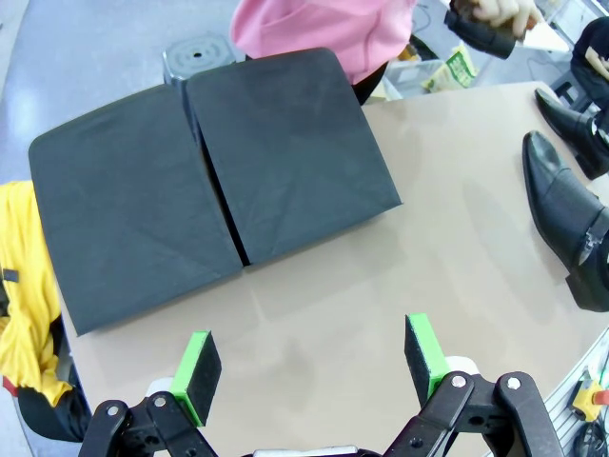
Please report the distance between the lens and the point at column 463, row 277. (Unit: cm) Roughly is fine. 49 cm
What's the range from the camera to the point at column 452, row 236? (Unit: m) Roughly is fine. 0.51 m
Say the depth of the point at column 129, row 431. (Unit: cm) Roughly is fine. 8 cm
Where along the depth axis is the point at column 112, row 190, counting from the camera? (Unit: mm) 355 mm
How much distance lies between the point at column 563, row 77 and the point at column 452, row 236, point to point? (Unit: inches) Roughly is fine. 98 in
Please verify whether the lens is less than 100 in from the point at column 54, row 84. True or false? true
